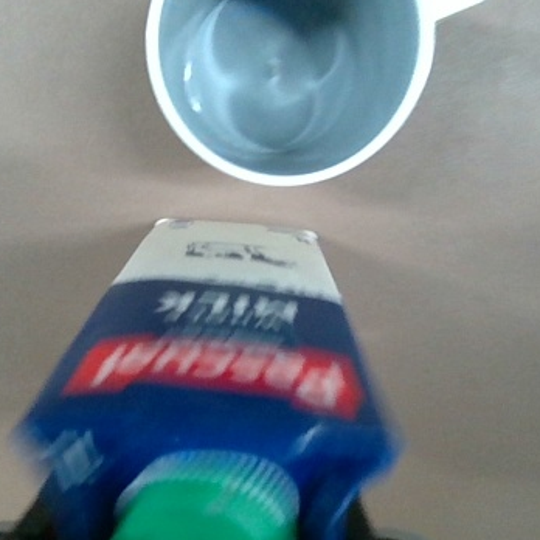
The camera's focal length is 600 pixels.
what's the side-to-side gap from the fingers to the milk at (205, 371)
0.3 cm right
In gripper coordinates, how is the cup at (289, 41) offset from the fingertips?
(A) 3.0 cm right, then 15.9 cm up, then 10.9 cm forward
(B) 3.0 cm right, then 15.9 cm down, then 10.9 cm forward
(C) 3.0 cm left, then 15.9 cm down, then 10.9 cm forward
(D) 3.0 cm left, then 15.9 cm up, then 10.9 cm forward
A
